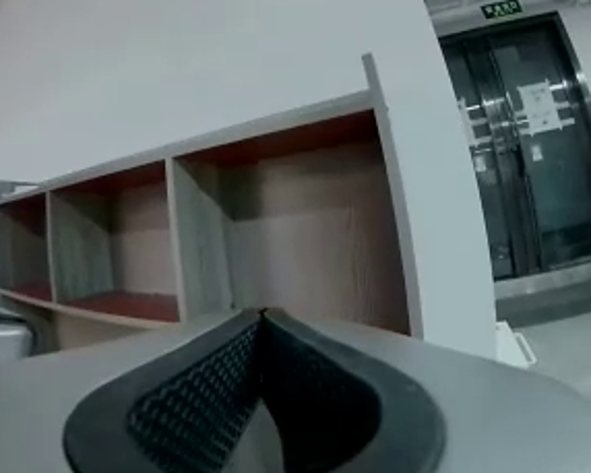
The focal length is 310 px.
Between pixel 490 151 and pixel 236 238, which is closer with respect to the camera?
pixel 236 238

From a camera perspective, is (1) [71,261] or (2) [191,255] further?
(1) [71,261]

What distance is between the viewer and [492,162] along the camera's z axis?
8.623ft

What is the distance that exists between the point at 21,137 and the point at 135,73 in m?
0.548

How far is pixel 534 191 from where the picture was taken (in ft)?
8.302

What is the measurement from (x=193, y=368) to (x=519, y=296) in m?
3.245

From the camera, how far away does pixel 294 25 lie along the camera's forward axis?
0.408m

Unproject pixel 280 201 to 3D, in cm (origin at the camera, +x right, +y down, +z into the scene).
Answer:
(-2.2, -5.0, 44.6)

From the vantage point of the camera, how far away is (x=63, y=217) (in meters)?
0.482

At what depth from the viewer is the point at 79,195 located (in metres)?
0.513

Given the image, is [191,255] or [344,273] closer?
[191,255]

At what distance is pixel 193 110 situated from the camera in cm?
48.3

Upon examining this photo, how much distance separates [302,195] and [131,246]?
35.7 centimetres

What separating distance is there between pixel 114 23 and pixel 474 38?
129.27 inches

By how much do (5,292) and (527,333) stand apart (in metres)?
3.009

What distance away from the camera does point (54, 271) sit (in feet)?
1.532

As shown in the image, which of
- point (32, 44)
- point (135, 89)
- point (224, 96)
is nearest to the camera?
point (224, 96)

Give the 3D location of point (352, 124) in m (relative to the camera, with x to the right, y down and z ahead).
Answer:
(0.062, -0.115, 0.313)

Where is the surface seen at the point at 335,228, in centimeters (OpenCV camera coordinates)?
(5.4, -1.0, 42.4)

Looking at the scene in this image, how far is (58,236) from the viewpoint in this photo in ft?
1.556

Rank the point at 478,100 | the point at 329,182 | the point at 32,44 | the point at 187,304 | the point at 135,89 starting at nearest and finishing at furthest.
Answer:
1. the point at 187,304
2. the point at 329,182
3. the point at 135,89
4. the point at 32,44
5. the point at 478,100

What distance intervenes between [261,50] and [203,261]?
333mm

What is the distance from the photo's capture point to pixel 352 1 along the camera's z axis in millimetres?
375
